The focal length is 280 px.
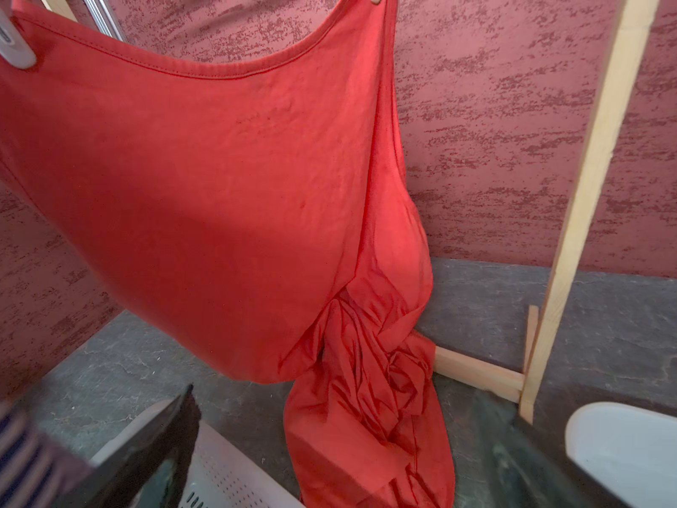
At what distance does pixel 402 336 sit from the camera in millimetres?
388

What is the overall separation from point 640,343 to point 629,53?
0.392 m

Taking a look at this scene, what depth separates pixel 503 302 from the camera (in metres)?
0.472

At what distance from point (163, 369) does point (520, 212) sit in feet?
2.211

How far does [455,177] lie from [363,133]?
0.238 metres

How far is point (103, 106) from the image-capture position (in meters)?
0.186

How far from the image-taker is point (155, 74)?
197 millimetres

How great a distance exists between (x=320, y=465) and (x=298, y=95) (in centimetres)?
36.6

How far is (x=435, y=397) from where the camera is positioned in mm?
370

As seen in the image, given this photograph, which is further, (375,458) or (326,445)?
(326,445)

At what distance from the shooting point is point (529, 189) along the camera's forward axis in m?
0.456

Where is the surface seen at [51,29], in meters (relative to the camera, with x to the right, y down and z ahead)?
(-0.168, -0.122, 0.160)

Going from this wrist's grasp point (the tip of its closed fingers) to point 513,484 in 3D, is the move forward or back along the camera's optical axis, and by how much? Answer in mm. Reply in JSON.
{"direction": "back", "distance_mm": 17}

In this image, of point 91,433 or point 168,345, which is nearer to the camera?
point 91,433

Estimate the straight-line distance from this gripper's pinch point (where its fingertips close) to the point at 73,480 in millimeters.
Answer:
115

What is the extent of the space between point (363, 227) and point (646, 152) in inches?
14.73

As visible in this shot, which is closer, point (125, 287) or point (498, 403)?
point (125, 287)

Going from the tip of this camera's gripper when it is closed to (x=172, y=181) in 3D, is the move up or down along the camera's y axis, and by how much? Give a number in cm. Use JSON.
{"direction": "up", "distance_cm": 10.3}

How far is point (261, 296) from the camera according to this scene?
0.304 metres

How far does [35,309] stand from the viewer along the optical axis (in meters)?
0.581

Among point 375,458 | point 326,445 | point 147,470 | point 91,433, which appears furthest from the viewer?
point 91,433

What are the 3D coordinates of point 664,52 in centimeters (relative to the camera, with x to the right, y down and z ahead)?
(36.3, -20.9, 32.2)

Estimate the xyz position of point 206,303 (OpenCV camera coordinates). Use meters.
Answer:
(-0.128, 0.045, 0.275)

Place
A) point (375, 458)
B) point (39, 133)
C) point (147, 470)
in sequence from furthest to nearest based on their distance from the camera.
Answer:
point (375, 458), point (39, 133), point (147, 470)

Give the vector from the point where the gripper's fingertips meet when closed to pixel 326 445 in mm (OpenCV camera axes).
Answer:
(-12, 149, 224)

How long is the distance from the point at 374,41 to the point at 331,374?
1.253 ft

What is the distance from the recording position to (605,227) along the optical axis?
441mm
